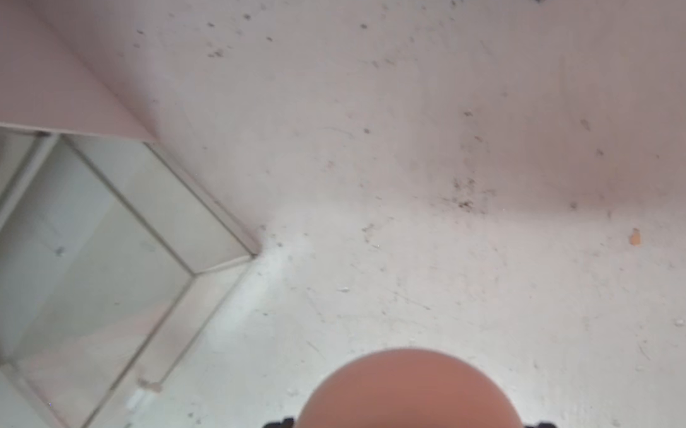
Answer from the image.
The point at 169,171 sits 22.5 cm from the camera.
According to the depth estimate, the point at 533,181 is 16.5 cm from the camera.
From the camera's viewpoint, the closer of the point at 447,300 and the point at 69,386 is the point at 447,300.
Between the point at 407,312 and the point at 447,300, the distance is 1.9 cm.
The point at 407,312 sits 18.7 cm from the camera.
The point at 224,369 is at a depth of 22.2 cm.
